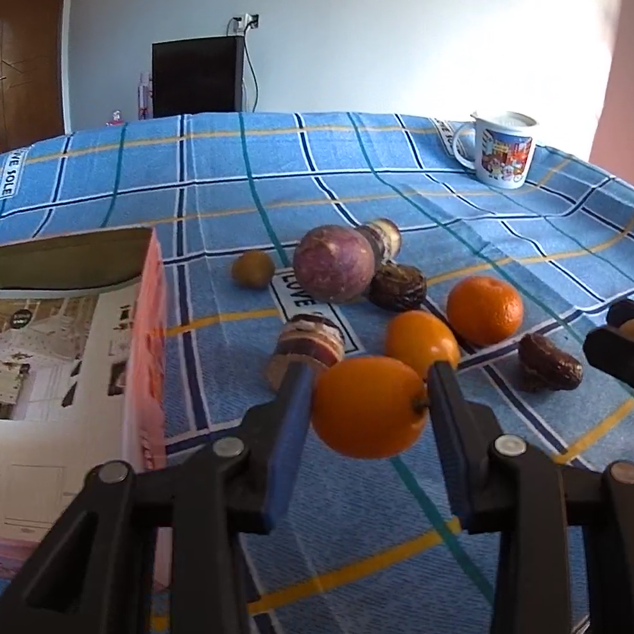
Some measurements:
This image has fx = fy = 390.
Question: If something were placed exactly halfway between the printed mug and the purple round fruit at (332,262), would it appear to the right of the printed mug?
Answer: no

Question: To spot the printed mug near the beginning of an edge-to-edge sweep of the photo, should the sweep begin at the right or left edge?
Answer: right

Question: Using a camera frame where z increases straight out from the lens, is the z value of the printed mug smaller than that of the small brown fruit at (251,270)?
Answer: no

